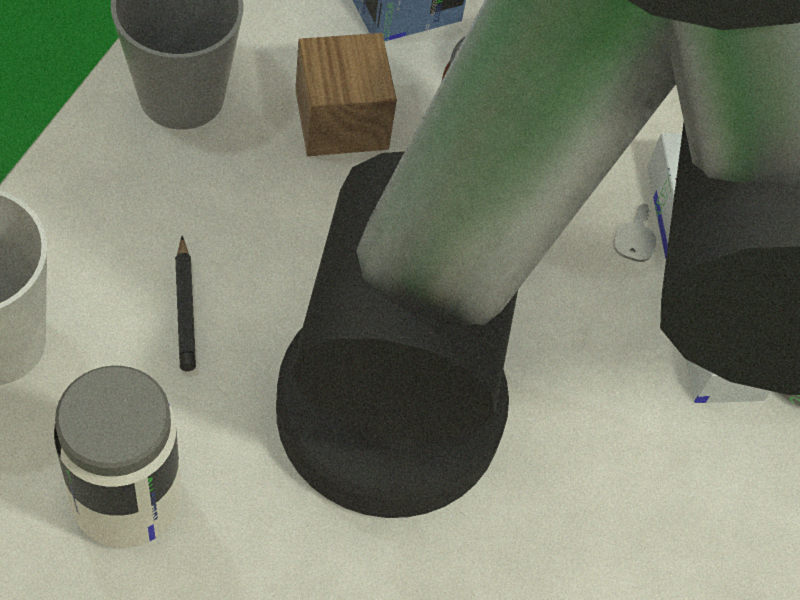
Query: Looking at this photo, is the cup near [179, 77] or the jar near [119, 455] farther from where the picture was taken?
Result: the cup
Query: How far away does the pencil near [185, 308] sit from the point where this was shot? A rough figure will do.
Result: around 90cm
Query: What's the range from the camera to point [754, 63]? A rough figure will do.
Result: around 48cm
